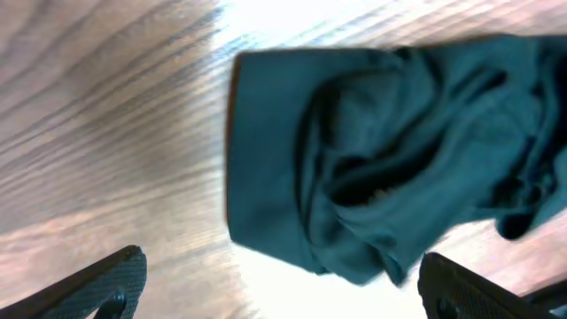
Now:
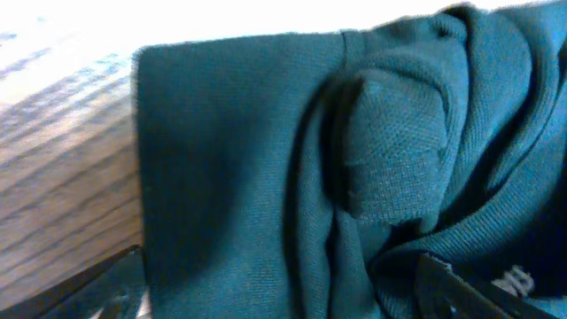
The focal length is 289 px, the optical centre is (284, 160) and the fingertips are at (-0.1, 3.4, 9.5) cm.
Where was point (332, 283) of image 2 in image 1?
[313, 177]
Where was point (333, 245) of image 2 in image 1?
[320, 160]
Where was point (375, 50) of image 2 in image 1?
[359, 69]
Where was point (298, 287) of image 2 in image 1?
[299, 176]
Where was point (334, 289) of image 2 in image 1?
[313, 179]
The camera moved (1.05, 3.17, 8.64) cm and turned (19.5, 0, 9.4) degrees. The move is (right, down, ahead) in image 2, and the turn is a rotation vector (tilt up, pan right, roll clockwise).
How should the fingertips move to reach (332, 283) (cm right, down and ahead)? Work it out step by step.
In image 1: (313, 177)
Lens distortion: small
Without the rotation = (313, 177) rotated by (-19.5, 0, -9.4) degrees = (326, 276)
Shift in y = 276 - 283 = -7 px, too small to triangulate
Estimated depth ≈ 9.5 cm
Right of the camera = (x - centre x) × depth / focal length = (332 - 284) × 9.5 / 289 = 1.6 cm
Down from the camera = (y - centre y) × depth / focal length = (283 - 160) × 9.5 / 289 = 4.0 cm
From the fingertips = (right, down, depth) - fingertips = (1.6, 4.0, 9.5) - (-0.1, 3.4, 9.5) = (1.7, 0.6, 0.0) cm
Between the fingers? yes
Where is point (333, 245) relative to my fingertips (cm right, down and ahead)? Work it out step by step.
In image 1: (320, 160)
Lens distortion: small, but there's too little parallax to triangulate reliably
Estimated depth ≈ 9.3 cm
Right of the camera = (x - centre x) × depth / focal length = (333 - 284) × 9.3 / 289 = 1.6 cm
Down from the camera = (y - centre y) × depth / focal length = (245 - 160) × 9.3 / 289 = 2.7 cm
From the fingertips = (right, down, depth) - fingertips = (1.6, 2.7, 9.3) - (-0.1, 3.4, 9.5) = (1.7, -0.7, -0.2) cm
Between the fingers? yes
